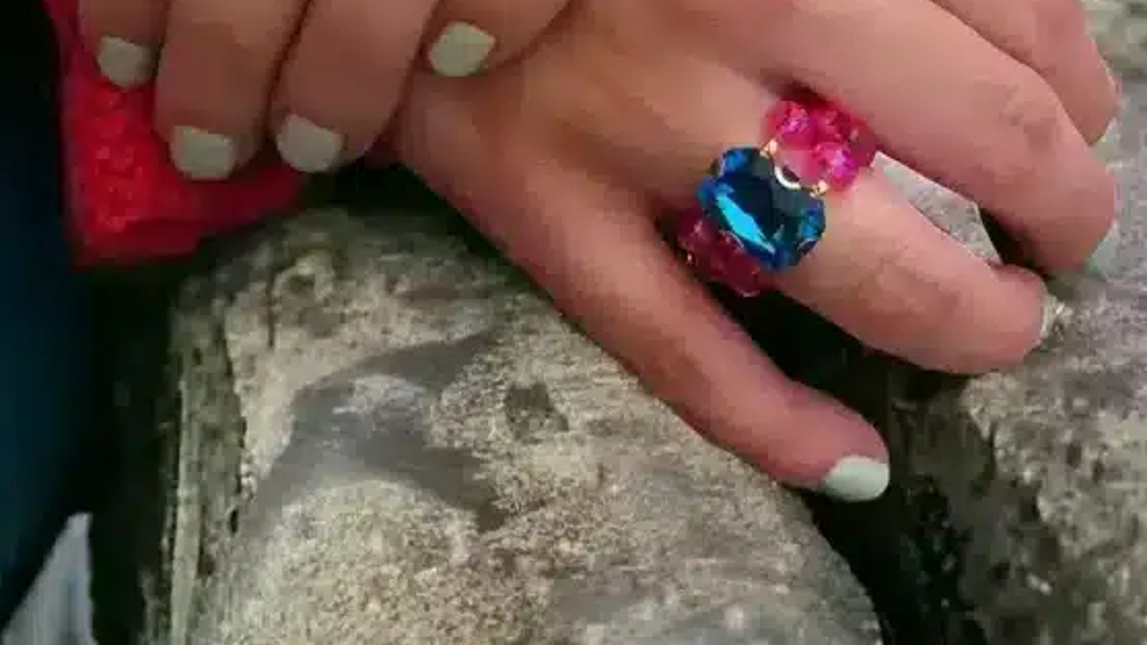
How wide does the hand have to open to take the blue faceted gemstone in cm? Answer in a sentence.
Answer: To grasp the blue faceted gemstone, the gripper must open about 1.0 centimeters.
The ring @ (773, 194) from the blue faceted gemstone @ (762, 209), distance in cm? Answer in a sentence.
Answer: A straight line from the ring @ (773, 194) to the blue faceted gemstone @ (762, 209) would be 0.2 centimeters long.
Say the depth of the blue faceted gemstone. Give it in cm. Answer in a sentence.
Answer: The camera sees the blue faceted gemstone at a depth of 31.4 centimeters.
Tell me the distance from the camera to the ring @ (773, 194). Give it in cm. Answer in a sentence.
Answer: From the lens, the ring @ (773, 194) is about 31.4 centimeters away.
